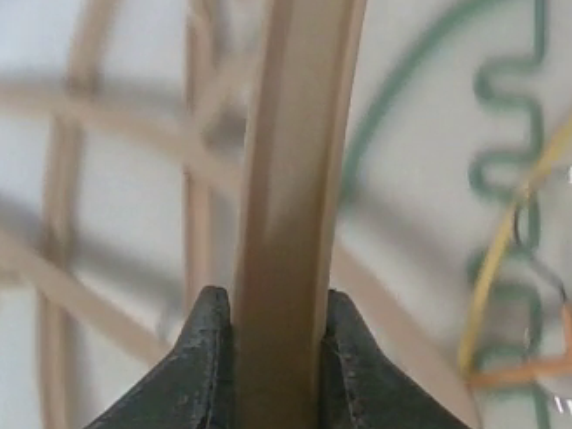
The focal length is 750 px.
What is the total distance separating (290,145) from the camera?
4.34 inches

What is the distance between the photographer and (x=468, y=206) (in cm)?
37.7

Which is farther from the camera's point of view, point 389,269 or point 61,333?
point 61,333

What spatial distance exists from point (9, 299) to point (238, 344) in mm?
369

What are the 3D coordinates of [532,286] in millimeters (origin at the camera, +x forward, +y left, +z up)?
(359, -118, -35)

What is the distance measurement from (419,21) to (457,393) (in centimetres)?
19.6

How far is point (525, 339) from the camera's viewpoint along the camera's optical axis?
35.5 cm

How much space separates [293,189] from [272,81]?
0.016 meters

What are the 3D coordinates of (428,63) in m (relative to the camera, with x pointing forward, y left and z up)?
(0.400, -0.076, 0.080)

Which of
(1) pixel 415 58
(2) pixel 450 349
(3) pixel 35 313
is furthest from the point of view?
(3) pixel 35 313

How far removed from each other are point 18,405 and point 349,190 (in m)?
0.224

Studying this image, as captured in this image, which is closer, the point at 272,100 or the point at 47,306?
the point at 272,100

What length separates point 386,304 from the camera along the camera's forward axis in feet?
1.242

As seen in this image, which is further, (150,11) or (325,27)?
(150,11)

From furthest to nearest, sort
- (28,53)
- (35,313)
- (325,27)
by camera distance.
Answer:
1. (28,53)
2. (35,313)
3. (325,27)

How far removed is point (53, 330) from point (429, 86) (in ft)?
0.814

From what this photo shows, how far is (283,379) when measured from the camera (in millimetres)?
115

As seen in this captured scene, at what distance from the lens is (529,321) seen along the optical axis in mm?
356

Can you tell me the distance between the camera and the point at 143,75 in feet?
1.483

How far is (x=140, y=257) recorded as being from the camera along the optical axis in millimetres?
425

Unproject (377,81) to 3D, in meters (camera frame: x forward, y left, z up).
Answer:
(0.406, -0.049, 0.072)

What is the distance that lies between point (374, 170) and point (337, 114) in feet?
0.944

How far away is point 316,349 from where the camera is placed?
0.377ft
